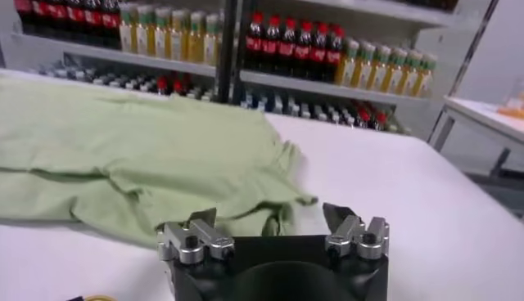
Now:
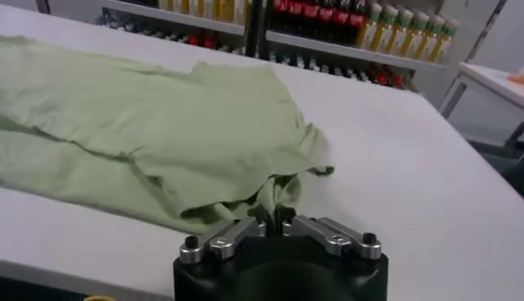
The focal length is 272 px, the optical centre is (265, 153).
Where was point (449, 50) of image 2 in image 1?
[430, 84]
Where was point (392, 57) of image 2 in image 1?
[374, 93]
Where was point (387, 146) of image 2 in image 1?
[406, 227]
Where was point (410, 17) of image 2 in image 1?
[388, 53]
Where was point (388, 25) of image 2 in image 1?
[367, 61]
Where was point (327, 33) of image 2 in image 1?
[305, 71]
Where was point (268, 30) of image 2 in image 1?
[242, 70]
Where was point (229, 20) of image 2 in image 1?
[199, 61]
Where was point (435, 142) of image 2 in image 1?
[464, 211]
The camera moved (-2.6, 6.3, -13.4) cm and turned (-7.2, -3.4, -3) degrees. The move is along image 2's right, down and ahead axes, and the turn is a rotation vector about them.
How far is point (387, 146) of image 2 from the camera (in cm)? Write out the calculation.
Same point in image 1: (406, 227)
Lens distortion: small
Without the rotation = (406, 227) rotated by (7.2, 3.4, 3) degrees = (420, 201)
Shift in y = 201 - 146 = 55 px
Pixels from centre = 201 - 153 = 48 px
Depth = (focal length * move down - pixels from centre * move ahead) / shift = (272 * 6.3 - 48 * (-13.4)) / 55 = (1713.6 - (-643.2)) / 55 = 2356.8 / 55 = 42.9 cm
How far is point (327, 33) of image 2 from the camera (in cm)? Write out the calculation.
Same point in image 1: (305, 71)
Lens distortion: small
Without the rotation = (305, 71) rotated by (7.2, 3.4, 3) degrees = (329, 34)
Shift in x = 329 - 327 = 2 px, too small to triangulate
Depth ~ 129.3 cm
